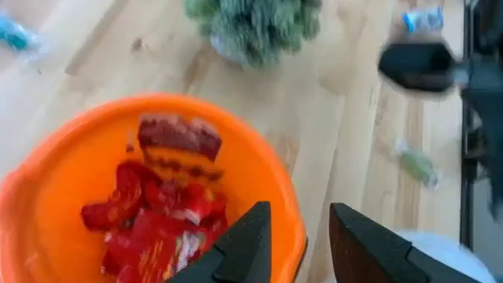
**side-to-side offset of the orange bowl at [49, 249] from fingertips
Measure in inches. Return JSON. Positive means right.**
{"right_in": -5.7}

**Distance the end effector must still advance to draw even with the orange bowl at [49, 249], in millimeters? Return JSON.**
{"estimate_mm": 76}

